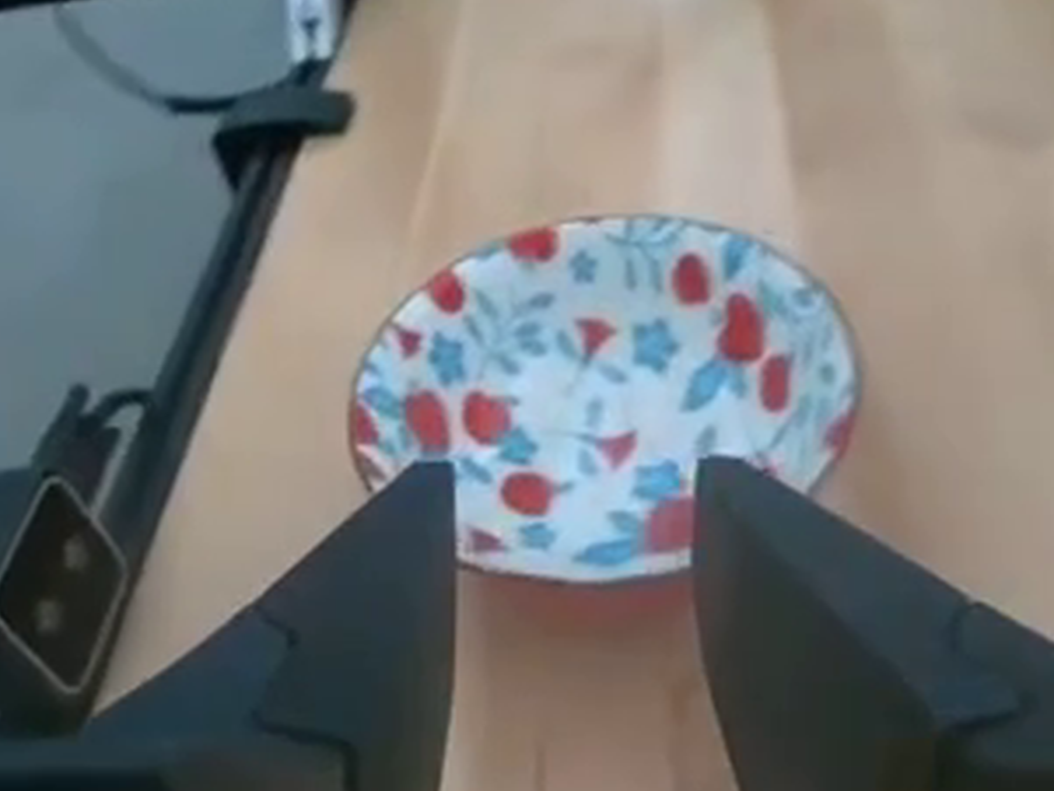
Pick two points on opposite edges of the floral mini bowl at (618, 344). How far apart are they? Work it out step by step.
Real size ≈ 11.8 cm
Edges: (355, 400), (856, 400)
Size in the image = 856 − 355 = 501 px
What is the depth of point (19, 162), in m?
2.249
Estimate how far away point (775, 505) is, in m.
0.094
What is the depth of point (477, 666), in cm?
28.1
